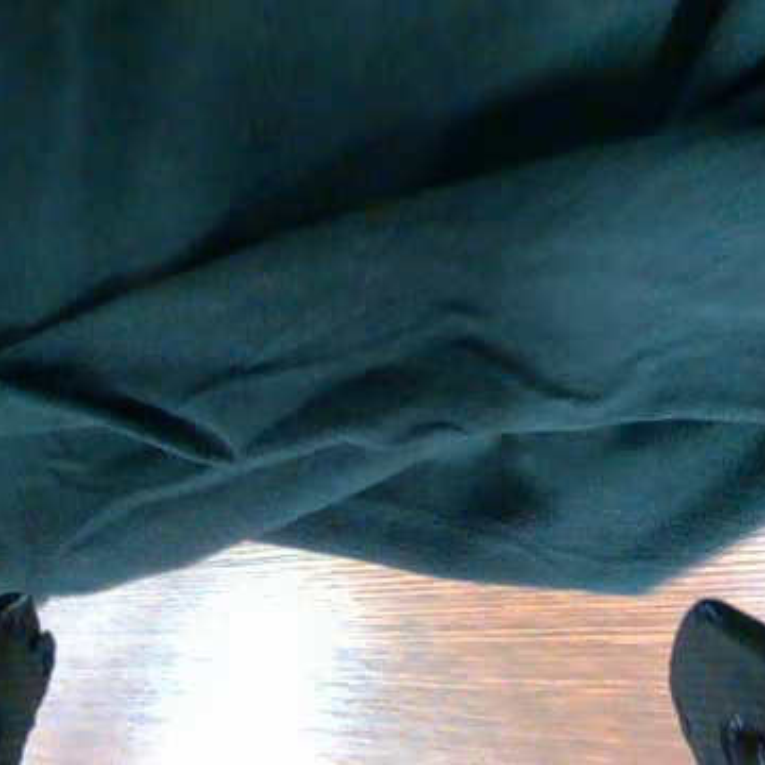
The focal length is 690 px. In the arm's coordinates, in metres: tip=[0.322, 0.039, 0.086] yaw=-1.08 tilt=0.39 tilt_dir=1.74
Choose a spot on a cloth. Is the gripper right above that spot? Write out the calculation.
Cloth: pixel (447, 287)
Spot straight below the gripper: (480, 435)
Gap right in the picture ~ -0.010 m
Gap up in the picture ~ 0.035 m
Picture right, in the arm's axes = (cos(yaw), sin(yaw)) = (cos(-1.08), sin(-1.08)) = (0.471, -0.882)
Picture up, in the arm's axes = (-sin(yaw), cos(yaw)) = (0.882, 0.471)
Move = gap right * picture right + gap up * picture up = -0.010 * (0.471, -0.882) + 0.035 * (0.882, 0.471) = (0.026, 0.025) m
Goal = tip + move = (0.322, 0.039) + (0.026, 0.025) = (0.348, 0.064) m
Distance to move = sqrt(0.026**2 + 0.025**2) = 0.036 m
Lined up (within 0.02 m)? 0.036 >= 0.02, so no
